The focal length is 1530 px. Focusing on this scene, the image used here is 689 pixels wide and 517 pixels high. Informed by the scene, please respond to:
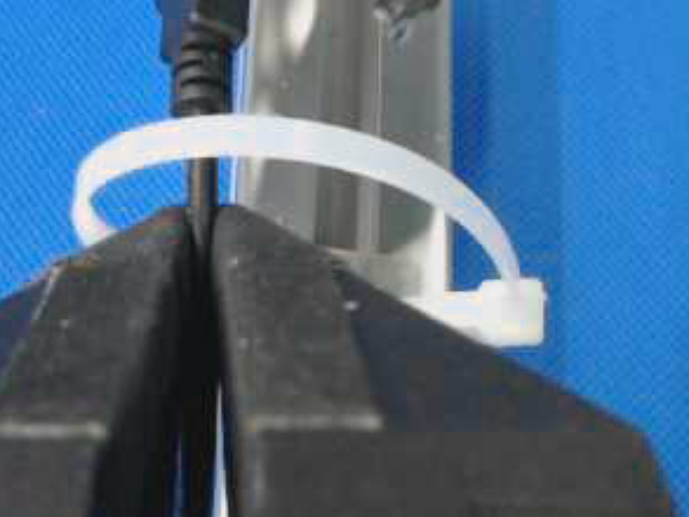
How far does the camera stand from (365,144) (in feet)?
0.499

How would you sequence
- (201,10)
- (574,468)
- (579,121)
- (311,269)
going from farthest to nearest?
(579,121), (201,10), (311,269), (574,468)

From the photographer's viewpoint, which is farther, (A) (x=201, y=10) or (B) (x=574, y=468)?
(A) (x=201, y=10)

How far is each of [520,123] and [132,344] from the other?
5.88 inches

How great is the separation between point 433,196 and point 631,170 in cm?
9.5

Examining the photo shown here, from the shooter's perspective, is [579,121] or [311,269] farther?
[579,121]

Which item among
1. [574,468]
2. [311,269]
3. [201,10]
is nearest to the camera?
[574,468]

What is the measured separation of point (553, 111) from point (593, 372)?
44 millimetres

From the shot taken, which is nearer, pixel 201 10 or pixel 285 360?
pixel 285 360

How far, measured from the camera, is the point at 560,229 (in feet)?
0.784

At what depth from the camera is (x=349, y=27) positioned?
0.226m

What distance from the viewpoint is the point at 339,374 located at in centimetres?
10.0

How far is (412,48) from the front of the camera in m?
0.222

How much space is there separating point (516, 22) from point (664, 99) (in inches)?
1.06

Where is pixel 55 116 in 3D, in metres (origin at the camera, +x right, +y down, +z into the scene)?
(-0.046, -0.022, 0.238)

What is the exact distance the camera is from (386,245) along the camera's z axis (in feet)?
0.657

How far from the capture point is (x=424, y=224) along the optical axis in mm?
202

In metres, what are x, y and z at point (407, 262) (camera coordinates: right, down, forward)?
(0.008, 0.000, 0.198)

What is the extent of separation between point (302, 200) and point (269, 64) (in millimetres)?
24

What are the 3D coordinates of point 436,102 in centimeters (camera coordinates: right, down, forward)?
(1.3, -2.2, 21.8)

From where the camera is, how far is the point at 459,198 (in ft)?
0.529

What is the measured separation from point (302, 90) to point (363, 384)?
0.122 meters

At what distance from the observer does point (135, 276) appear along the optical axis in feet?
0.405
